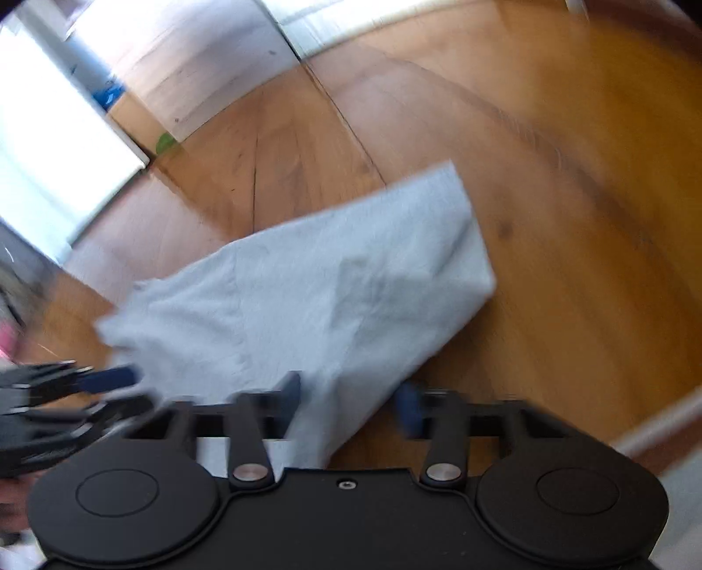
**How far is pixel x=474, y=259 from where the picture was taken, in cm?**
15.3 centimetres.

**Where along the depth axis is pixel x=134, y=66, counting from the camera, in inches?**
22.8 inches.

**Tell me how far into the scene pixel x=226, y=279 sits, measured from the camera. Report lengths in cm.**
23.8 centimetres.

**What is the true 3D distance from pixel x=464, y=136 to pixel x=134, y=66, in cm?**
92.2 centimetres.

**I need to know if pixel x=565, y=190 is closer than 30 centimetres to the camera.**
Yes.

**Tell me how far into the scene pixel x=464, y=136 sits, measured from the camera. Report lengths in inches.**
9.3 inches.

